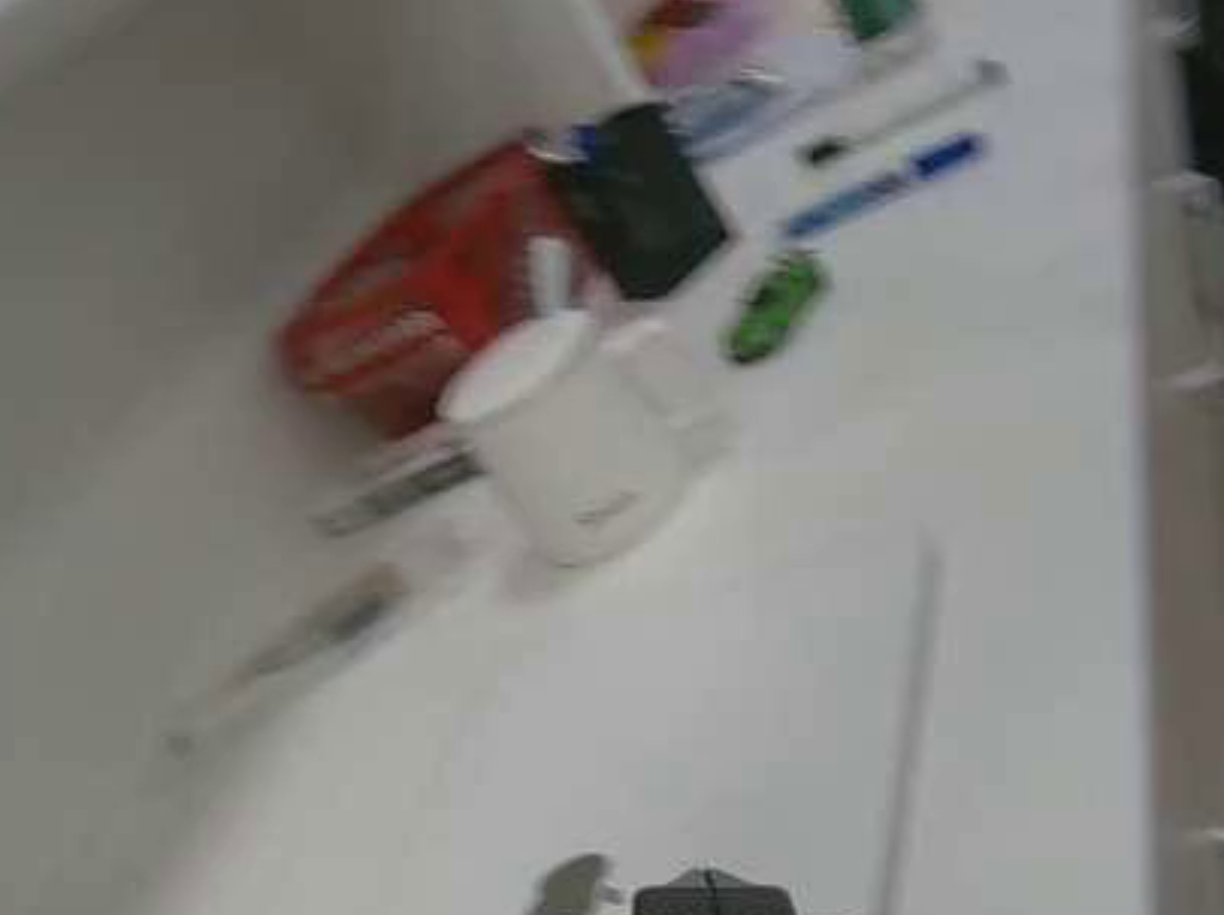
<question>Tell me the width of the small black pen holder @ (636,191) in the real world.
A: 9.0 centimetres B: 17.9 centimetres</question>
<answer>A</answer>
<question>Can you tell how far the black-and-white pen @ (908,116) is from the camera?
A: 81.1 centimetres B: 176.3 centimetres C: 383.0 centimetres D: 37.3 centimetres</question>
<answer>A</answer>
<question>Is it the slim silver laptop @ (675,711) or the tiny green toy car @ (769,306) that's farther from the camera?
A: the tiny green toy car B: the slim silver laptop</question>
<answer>A</answer>
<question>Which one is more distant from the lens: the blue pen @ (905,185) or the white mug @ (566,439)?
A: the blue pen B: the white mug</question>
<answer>A</answer>
